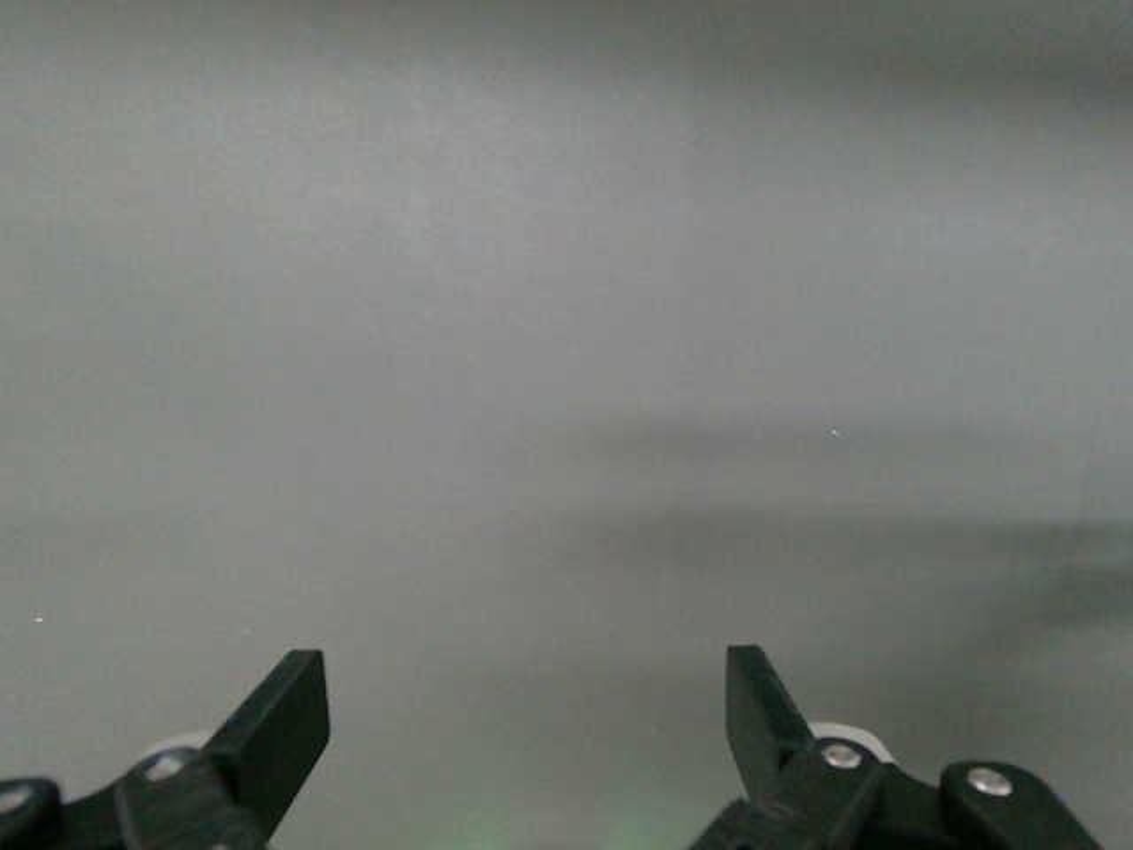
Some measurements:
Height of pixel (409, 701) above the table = 0.0 centimetres
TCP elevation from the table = 41.5 centimetres
